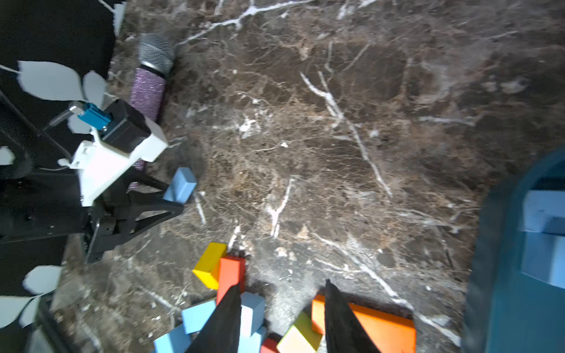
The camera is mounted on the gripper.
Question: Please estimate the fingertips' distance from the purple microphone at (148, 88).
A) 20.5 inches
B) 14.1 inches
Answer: B

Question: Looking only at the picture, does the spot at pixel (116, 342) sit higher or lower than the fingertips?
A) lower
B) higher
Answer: A

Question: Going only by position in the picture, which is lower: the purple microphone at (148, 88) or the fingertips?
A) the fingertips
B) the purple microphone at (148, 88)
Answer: A

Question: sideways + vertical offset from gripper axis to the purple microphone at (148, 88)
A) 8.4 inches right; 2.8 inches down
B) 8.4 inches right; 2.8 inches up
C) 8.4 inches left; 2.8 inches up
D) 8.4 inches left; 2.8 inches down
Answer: C

